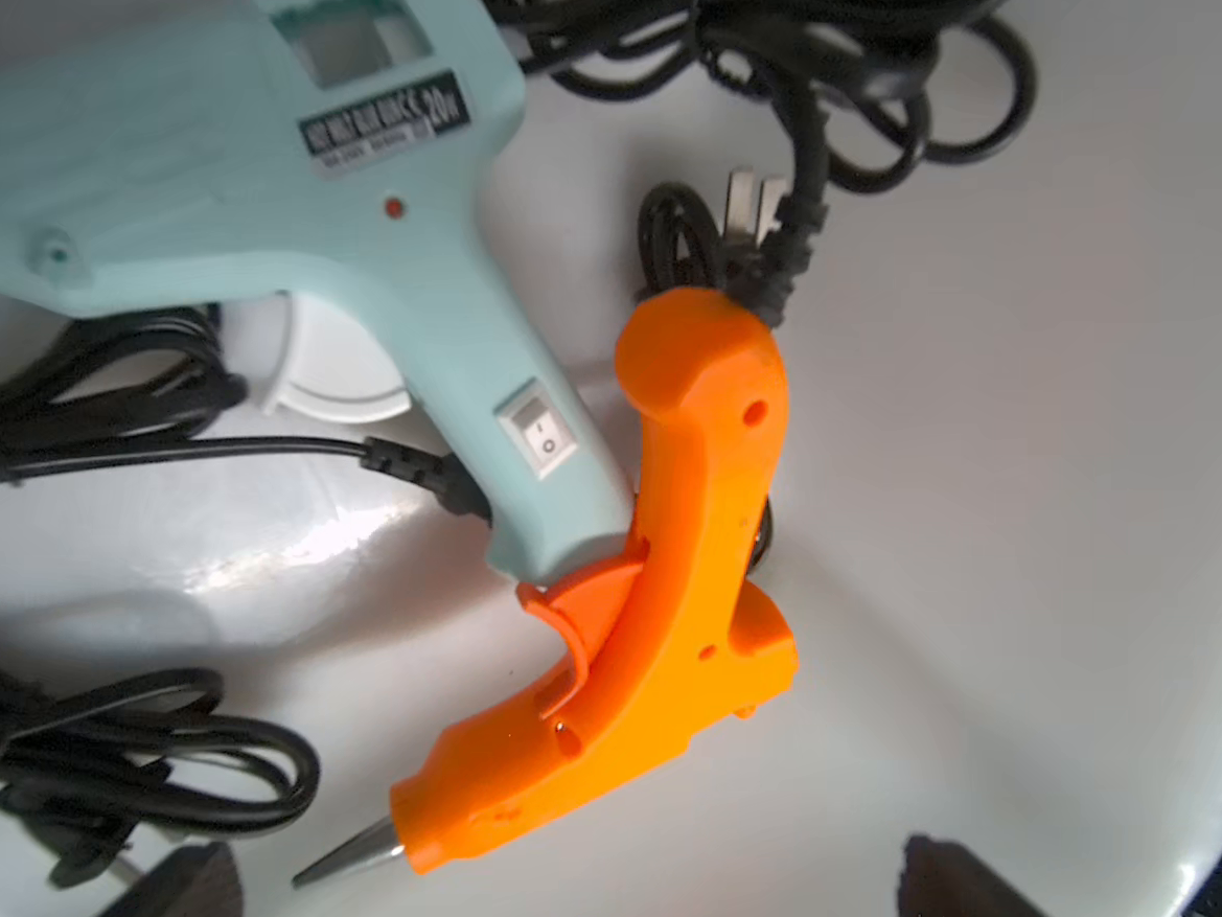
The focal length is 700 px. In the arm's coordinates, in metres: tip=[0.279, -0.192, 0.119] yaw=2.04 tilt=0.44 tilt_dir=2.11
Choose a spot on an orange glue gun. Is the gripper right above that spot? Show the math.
Orange glue gun: pixel (651, 660)
Spot straight below the gripper: (387, 530)
Gap right in the picture ~ 0.040 m
Gap up in the picture ~ -0.008 m
Picture right, in the arm's axes = (cos(yaw), sin(yaw)) = (cos(2.04), sin(2.04)) = (-0.452, 0.892)
Picture up, in the arm's axes = (-sin(yaw), cos(yaw)) = (-0.892, -0.452)
Move = gap right * picture right + gap up * picture up = 0.040 * (-0.452, 0.892) + (-0.008) * (-0.892, -0.452) = (-0.011, 0.039) m
Goal = tip + move = (0.279, -0.192) + (-0.011, 0.039) = (0.268, -0.153) m
Distance to move = sqrt((-0.011)**2 + 0.039**2) = 0.041 m
Lined up (within 0.02 m)? 0.041 >= 0.02, so no
